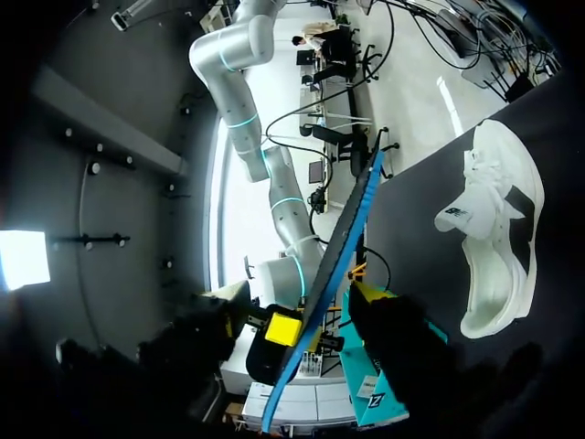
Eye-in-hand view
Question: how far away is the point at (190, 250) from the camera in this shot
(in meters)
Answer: 3.010 m.

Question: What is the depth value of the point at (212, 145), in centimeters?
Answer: 291.1 cm.

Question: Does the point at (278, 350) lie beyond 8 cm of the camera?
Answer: Yes.

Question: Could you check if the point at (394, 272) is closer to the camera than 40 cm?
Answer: No.

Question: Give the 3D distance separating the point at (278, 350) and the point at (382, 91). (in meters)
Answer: 2.822 m.

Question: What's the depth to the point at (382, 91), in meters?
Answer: 2.001 m.

